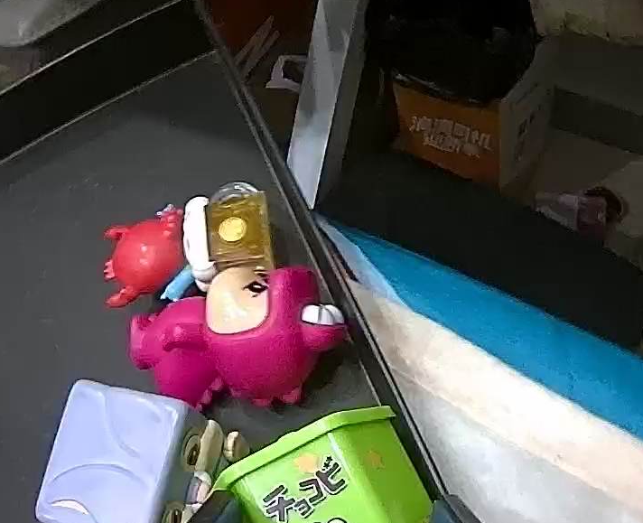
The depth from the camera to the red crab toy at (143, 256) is 22.4 cm.
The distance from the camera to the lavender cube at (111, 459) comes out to 17.1 cm.
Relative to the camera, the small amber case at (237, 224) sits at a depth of 22.3 cm.
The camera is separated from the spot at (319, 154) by 61.6 cm.
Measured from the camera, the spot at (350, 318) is 20.1 cm away.
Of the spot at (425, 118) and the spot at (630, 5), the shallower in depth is the spot at (630, 5).
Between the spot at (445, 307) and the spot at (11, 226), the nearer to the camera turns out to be the spot at (445, 307).
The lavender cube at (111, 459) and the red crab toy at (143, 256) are 7.6 cm apart.
